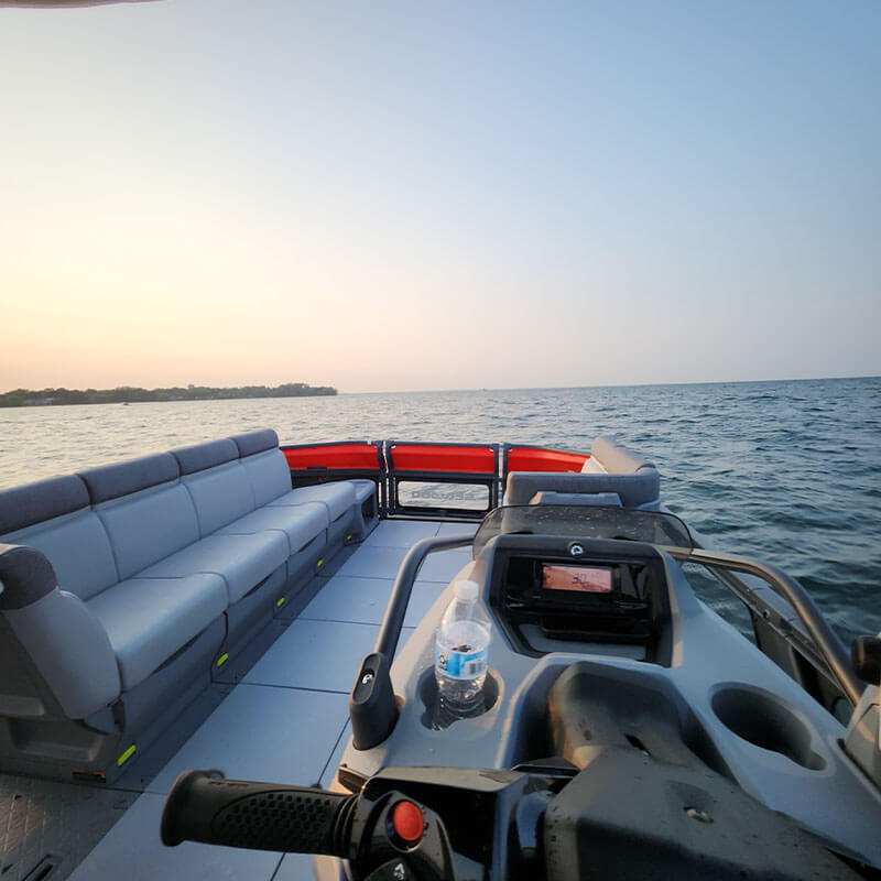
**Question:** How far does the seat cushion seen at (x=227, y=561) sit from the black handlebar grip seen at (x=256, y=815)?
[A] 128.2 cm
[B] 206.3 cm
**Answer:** A

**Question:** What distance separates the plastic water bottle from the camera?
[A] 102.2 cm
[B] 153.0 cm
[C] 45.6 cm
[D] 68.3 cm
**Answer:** D

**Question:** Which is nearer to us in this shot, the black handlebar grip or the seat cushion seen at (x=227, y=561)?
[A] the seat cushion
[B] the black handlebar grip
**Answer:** B

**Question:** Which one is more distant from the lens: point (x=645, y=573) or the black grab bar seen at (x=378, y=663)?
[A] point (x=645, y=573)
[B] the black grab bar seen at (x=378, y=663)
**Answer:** A

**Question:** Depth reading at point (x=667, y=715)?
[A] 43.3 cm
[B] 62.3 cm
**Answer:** B

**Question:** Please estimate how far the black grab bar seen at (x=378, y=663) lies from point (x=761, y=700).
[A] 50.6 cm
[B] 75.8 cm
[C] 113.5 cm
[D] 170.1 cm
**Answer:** A

